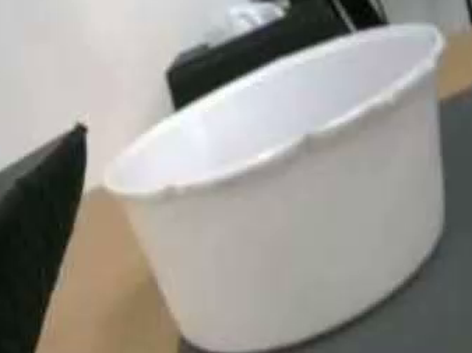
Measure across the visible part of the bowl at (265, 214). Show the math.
Actual size ≈ 18.4 cm
Endpoints: (152, 272), (438, 126)
Size in pixels = √((438 − 152)² + (272 − 126)²) = 321 px
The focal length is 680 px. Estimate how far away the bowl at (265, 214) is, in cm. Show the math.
Distance from the camera = focal length × actual size ÷ size in pixels = 680 × 18.4 ÷ 321 = 39.0 cm
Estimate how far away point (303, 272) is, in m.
0.375
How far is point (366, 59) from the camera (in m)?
0.509
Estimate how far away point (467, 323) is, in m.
0.356
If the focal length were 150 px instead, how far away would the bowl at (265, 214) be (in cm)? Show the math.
Distance from the camera = focal length × actual size ÷ size in pixels = 150 × 18.4 ÷ 321 = 8.6 cm
